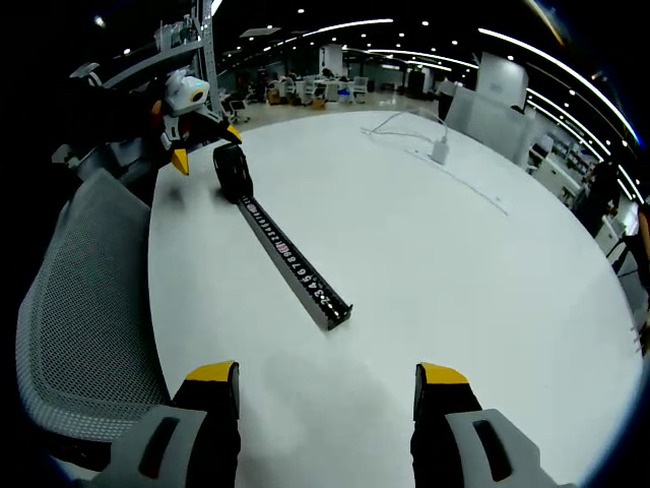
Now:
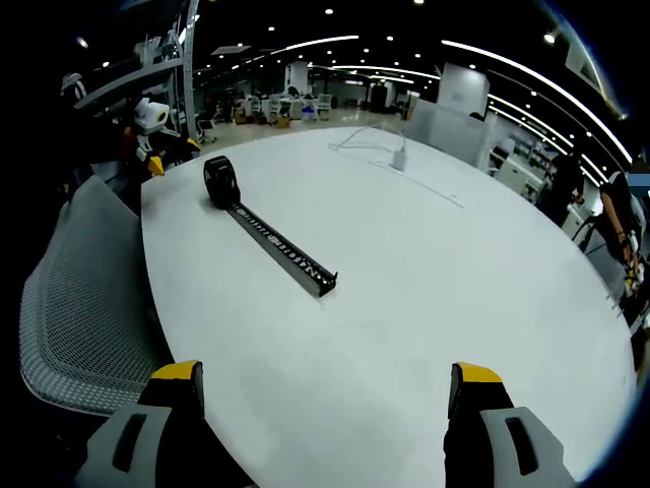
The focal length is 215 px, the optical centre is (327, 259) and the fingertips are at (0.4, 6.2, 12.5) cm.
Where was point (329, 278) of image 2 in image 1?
[342, 309]
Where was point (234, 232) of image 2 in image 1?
[242, 232]
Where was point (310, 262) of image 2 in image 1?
[321, 284]
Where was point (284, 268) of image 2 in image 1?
[292, 288]
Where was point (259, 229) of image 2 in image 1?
[268, 232]
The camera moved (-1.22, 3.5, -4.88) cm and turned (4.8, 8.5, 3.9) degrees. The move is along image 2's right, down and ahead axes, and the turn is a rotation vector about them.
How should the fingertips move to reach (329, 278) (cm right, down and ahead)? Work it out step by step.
Same point in image 1: (342, 309)
Lens distortion: small
With the camera's turn undone = (342, 309) rotated by (-4.8, -8.5, -3.9) degrees = (314, 328)
Disparity in y = 328 − 278 = 50 px
Pixels from centre = 328 − 259 = 69 px
Depth = (focal length × move down − pixels from centre × move ahead) ÷ disparity = (215 × 3.5 − 69 × (-4.88)) ÷ 50 = (752.5 − (-336.72)) ÷ 50 = 1089.22 ÷ 50 = 21.8 cm
Right of the camera = (x − centre x) × depth ÷ focal length = (329 − 327) × 21.8 ÷ 215 = 0.2 cm
Down from the camera = (y − centre y) × depth ÷ focal length = (278 − 259) × 21.8 ÷ 215 = 1.9 cm
From the fingertips = (right, down, depth) − fingertips = (0.2, 1.9, 21.8) − (0.4, 6.2, 12.5) = (-0.2, -4.3, 9.3) cm
Between the fingers? no
